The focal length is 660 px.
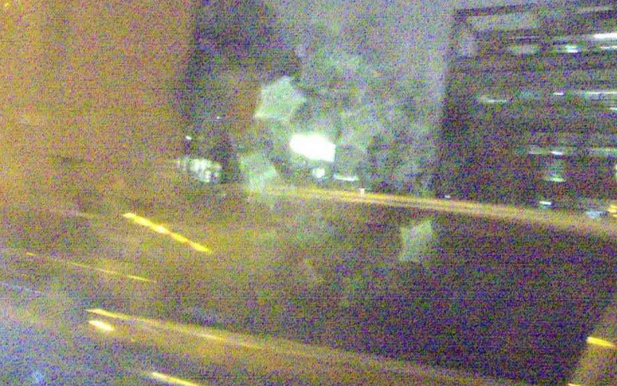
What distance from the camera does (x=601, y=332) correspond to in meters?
1.71

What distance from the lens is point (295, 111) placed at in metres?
31.4

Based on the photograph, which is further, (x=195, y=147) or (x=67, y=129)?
(x=195, y=147)

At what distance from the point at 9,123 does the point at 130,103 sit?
552cm

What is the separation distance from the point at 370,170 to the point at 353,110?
549 cm

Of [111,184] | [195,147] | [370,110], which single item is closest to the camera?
[111,184]

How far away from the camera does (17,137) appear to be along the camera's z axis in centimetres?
1997

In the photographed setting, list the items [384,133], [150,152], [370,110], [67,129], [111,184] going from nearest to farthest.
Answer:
1. [67,129]
2. [111,184]
3. [150,152]
4. [384,133]
5. [370,110]

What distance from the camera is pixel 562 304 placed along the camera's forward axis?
1.78 meters

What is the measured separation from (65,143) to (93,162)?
4.83 ft

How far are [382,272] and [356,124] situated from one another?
4843 cm

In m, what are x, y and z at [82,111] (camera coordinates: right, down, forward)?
(-7.83, -2.72, 22.36)

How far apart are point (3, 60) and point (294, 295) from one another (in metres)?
20.2

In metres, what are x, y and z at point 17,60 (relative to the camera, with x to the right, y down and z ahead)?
(-9.00, -3.97, 19.79)

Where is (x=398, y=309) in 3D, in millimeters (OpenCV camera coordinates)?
(258, 327, 1959)

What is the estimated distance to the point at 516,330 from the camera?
177 centimetres

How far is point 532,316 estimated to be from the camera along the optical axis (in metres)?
1.74

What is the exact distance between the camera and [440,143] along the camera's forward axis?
36.3m

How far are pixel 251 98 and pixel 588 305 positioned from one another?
93.3 ft

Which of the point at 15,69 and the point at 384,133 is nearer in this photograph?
the point at 15,69

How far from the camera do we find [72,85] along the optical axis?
21858mm

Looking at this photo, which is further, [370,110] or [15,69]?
[370,110]

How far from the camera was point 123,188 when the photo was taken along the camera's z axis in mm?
24417
